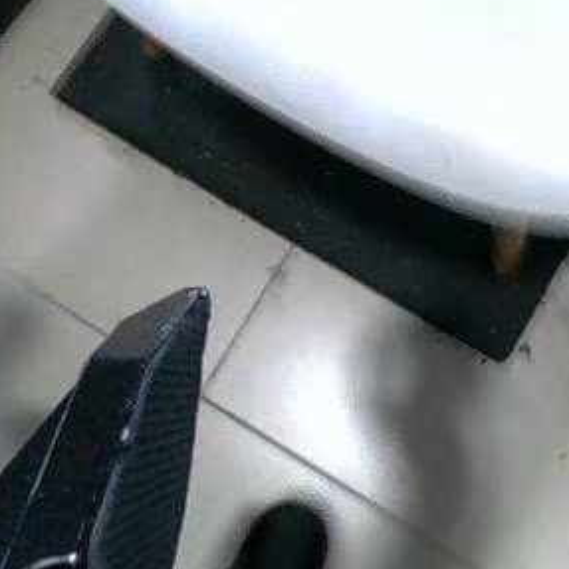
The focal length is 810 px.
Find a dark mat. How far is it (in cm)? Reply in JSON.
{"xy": [324, 213], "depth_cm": 64.2}
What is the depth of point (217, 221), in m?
0.717
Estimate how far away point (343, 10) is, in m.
0.246
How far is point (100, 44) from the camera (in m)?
0.682
